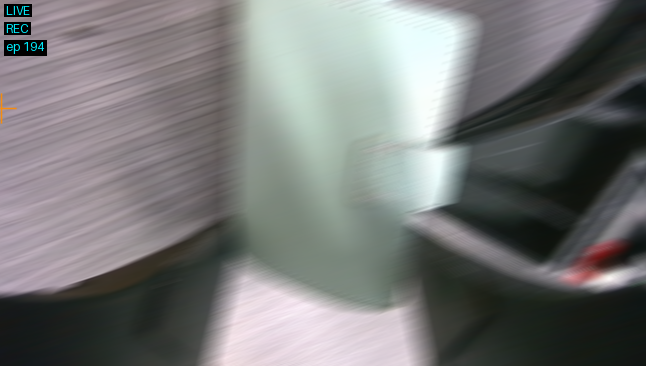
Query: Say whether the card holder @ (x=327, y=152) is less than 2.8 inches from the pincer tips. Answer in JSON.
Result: {"estimate": true}
